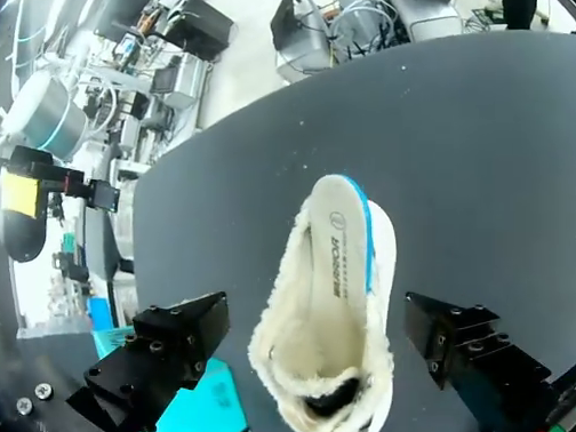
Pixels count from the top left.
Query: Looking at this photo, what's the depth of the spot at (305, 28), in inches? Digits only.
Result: 31.2
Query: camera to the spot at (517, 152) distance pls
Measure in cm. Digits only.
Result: 12.6
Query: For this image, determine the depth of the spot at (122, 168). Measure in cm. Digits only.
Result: 104.3
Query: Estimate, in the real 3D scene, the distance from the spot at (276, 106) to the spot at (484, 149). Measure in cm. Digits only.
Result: 23.6
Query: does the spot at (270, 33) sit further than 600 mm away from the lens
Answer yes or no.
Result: Yes.
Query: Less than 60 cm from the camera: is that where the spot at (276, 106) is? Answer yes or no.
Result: Yes.
